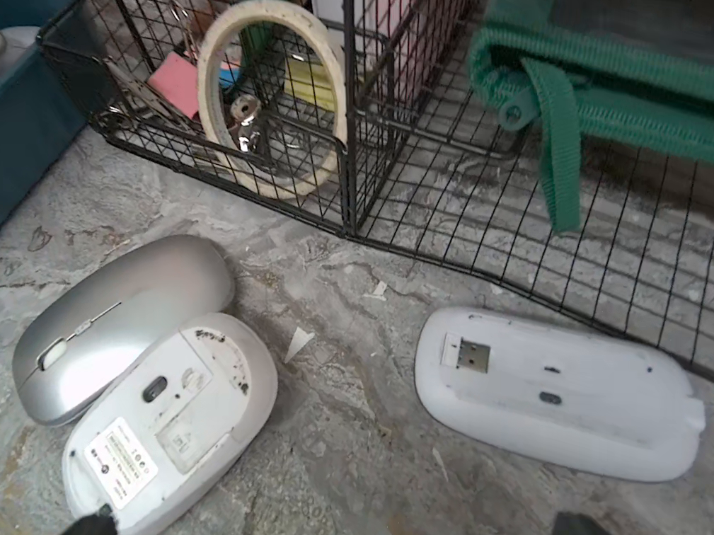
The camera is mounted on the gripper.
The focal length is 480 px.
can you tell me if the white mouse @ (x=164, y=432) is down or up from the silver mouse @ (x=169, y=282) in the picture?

down

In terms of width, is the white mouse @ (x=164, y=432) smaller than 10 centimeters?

Yes

